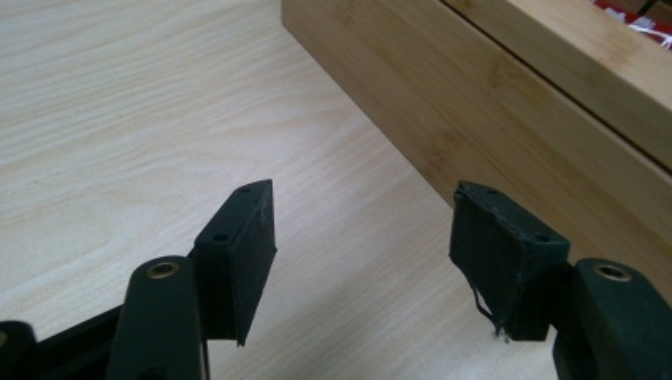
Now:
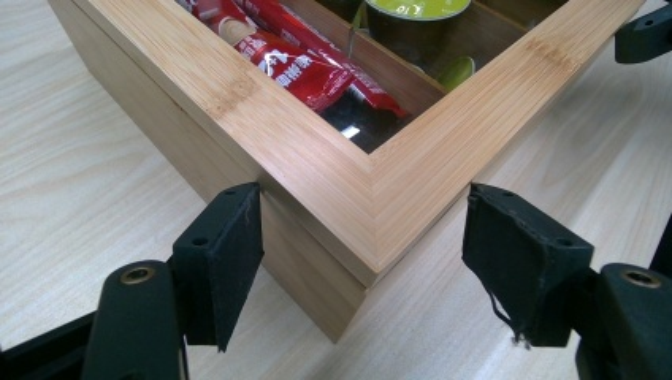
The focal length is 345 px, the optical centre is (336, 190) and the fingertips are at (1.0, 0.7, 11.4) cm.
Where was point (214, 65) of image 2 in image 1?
[577, 15]
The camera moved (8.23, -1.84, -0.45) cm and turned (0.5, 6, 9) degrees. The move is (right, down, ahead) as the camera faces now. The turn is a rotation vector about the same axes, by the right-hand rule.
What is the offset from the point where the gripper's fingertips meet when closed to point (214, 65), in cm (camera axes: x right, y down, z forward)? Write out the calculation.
Same point in image 1: (577, 15)
Lens distortion: small
Corrected for the turn = (577, 15) rotated by (-0.5, -6, -9) degrees = (499, -2)
Parallax in x = 499 - 214 = 285 px
Pixels from centre = 499 - 336 = 163 px
Depth = (focal length × move right - pixels from centre × move ahead) / parallax = (345 × 8.23 - 163 × (-0.45)) / 285 = (2839.35 - (-73.35)) / 285 = 2912.7 / 285 = 10.2 cm
Right of the camera = (x - centre x) × depth / focal length = (214 - 336) × 10.2 / 345 = -3.6 cm
Down from the camera = (y - centre y) × depth / focal length = (65 - 190) × 10.2 / 345 = -3.7 cm
From the fingertips = (right, down, depth) - fingertips = (-3.6, -3.7, 10.2) - (1.0, 0.7, 11.4) = (-4.6, -4.4, -1.2) cm
Would closing now pinch that exact spot? no
